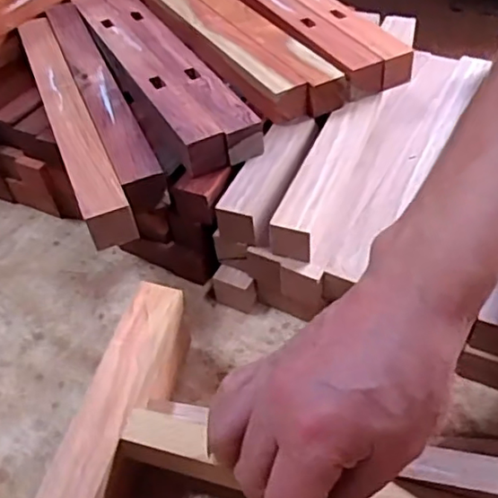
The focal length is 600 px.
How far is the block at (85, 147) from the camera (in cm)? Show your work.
Endpoints: (22, 23), (121, 245)
Physical size ≈ 20.2 cm
Size in pixels = √((121 − 22)² + (245 − 23)²) = 243 px
Distance from the camera = focal length × physical size ÷ size in pixels = 600 × 20.2 ÷ 243 = 49.9 cm
